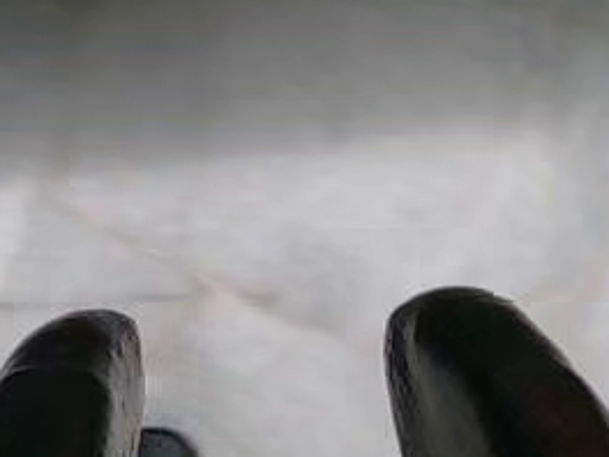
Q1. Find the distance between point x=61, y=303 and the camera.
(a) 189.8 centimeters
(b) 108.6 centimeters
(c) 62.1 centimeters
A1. c

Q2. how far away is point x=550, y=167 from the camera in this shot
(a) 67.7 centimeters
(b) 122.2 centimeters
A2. a

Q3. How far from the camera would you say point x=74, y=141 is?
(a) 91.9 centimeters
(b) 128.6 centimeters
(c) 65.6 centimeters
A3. c

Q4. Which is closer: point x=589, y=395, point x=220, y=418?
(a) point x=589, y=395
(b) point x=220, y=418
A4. a

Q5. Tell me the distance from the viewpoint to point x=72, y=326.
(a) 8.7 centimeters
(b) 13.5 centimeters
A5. a

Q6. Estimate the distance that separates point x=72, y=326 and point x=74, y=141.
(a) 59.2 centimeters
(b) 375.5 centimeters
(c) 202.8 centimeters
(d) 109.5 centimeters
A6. a

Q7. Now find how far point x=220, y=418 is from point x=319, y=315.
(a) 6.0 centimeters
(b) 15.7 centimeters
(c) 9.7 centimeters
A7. c

